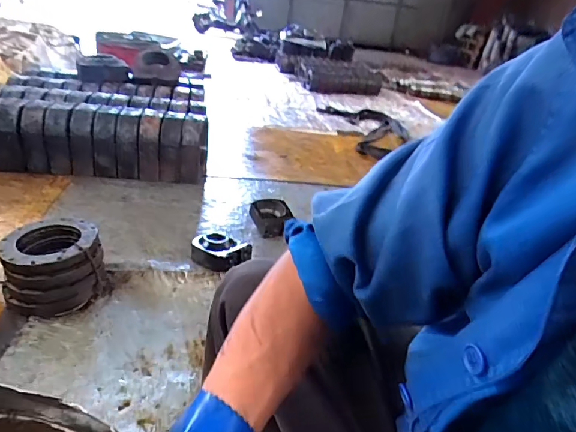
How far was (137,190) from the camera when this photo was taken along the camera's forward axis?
6.327 ft

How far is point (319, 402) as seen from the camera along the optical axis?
519mm

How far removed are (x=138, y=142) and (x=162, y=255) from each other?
740 mm

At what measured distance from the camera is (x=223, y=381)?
0.36m

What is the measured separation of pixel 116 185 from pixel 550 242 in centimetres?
193.0

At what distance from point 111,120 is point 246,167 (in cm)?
79.8

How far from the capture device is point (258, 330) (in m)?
0.38

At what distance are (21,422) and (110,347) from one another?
0.56m

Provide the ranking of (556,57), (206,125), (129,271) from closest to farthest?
(556,57) → (129,271) → (206,125)

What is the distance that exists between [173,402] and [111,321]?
0.31 m

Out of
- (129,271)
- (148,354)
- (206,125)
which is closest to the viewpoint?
(148,354)

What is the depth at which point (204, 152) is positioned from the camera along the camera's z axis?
218.8 cm

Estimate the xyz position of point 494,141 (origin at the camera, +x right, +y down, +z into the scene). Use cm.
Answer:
(13.5, -4.9, 28.3)

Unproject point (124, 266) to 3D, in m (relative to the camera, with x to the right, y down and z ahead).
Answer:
(-0.539, 0.165, 1.366)

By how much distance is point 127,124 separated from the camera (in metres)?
1.97

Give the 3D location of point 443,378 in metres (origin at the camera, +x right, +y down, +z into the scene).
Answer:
(0.112, 0.118, 0.311)

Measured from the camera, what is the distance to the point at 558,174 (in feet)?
0.81

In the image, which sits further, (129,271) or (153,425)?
(129,271)

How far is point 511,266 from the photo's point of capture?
25.8 centimetres

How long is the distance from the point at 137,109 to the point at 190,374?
1509 millimetres

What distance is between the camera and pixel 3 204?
64.89 inches

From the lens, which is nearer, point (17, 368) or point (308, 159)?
point (17, 368)
